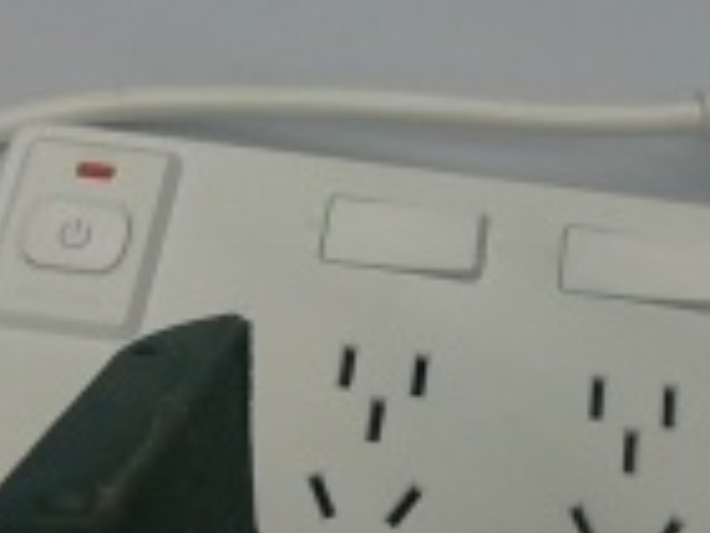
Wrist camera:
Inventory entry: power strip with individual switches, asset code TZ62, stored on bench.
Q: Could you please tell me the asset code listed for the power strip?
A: The asset code listed for the power strip is TZ62.
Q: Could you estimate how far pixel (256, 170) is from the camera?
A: 21.0 cm
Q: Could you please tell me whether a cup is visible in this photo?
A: No, there isn't one.
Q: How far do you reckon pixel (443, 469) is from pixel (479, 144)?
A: 8.3 cm
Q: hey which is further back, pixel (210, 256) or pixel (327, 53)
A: pixel (327, 53)
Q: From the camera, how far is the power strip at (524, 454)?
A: 18.2 cm
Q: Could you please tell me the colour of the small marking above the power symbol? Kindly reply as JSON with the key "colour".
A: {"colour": "red"}
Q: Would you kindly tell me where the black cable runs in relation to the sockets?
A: The cable is off-white, running behind them.
